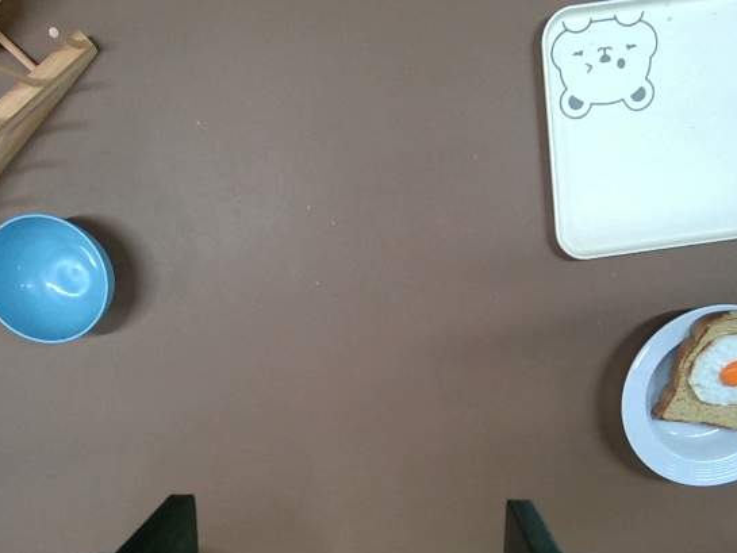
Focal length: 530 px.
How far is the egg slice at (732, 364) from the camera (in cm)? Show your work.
Real size ≈ 7.9 cm
Opposite edges: (732, 334), (732, 403)
Size in the image = 403 - 334 = 69 px
Distance from the camera = focal length * real size / size in the image = 530 * 7.9 / 69 = 60.7 cm
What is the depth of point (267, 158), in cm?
57.8
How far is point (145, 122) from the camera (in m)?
0.57
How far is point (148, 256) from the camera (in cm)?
59.4
